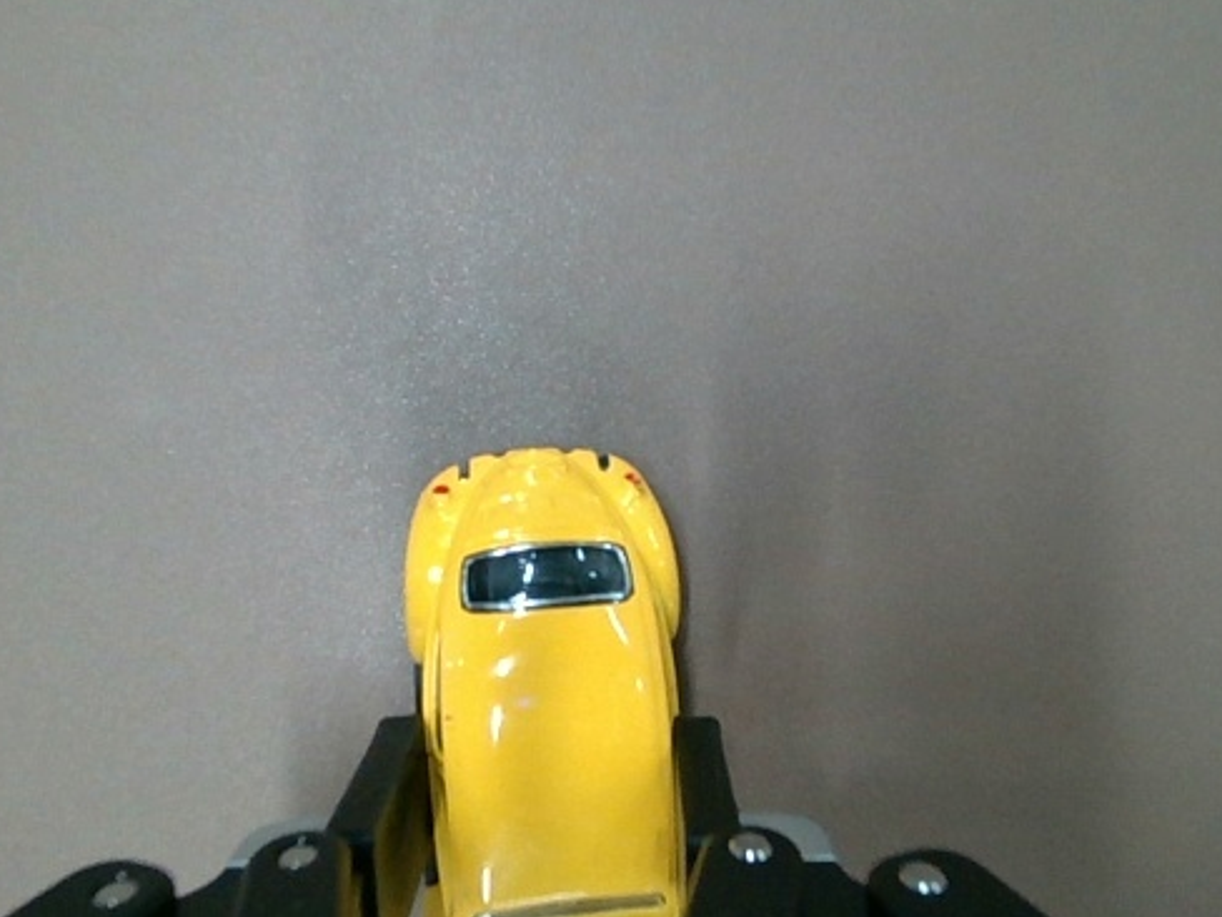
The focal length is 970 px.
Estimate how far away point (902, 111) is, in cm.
18.8
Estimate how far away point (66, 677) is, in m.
0.181
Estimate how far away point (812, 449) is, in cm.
18.3
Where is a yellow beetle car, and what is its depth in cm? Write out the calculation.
Position in the image: (544, 580)
Edges: (426, 730), (669, 726)
Apparent size = sqrt((669 - 426)^2 + (730 - 726)^2) = 243 px
Real size ≈ 3.7 cm
Depth = focal length * real size / apparent size = 970 * 3.7 / 243 = 14.8 cm
